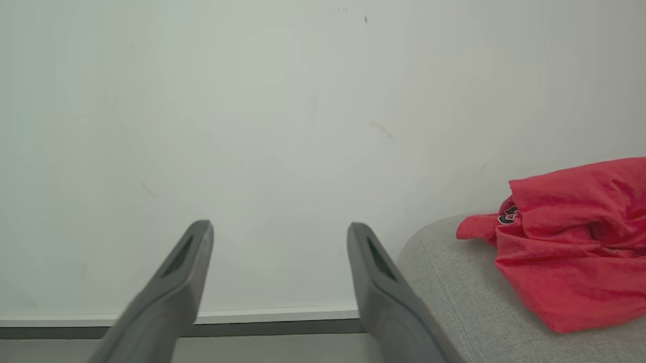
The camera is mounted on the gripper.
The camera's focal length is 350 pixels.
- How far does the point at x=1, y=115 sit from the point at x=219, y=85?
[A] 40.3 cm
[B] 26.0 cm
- [A] 40.3 cm
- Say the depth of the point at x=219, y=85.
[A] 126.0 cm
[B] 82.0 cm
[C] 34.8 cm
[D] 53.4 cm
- [D] 53.4 cm
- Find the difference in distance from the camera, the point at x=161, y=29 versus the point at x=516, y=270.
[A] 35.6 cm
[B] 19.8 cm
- [B] 19.8 cm
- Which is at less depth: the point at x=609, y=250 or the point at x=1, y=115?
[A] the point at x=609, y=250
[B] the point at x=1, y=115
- [A] the point at x=609, y=250
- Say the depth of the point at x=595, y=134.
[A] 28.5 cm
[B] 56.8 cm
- [B] 56.8 cm
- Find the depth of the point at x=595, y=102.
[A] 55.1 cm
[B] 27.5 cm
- [A] 55.1 cm
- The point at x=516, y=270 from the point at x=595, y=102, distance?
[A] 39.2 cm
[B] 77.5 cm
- [A] 39.2 cm
